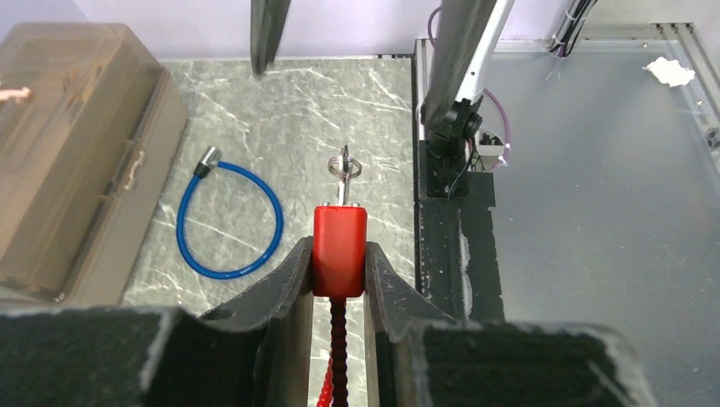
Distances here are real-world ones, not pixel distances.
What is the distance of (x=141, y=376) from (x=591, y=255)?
651mm

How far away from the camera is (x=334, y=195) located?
63.5 cm

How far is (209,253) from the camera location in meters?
0.60

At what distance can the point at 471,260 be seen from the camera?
56.3 centimetres

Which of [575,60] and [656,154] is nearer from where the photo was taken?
[656,154]

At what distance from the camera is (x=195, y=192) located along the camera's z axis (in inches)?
25.76

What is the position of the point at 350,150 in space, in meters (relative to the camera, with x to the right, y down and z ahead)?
(-0.016, -0.102, 0.677)

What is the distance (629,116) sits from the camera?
67.4cm

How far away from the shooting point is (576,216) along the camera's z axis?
1.931 ft

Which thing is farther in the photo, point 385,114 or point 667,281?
point 385,114

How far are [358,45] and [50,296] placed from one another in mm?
711

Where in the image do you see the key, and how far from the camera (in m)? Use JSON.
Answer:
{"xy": [345, 170], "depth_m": 0.140}

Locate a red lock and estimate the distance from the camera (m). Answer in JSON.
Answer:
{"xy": [340, 246], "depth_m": 0.122}

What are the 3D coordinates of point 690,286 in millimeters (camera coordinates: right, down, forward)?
(485, 118, 530)

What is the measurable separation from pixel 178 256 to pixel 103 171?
16.9 centimetres

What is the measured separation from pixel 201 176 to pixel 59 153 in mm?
221

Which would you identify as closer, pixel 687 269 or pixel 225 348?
pixel 225 348

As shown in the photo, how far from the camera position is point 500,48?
0.77 m

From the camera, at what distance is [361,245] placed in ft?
0.41
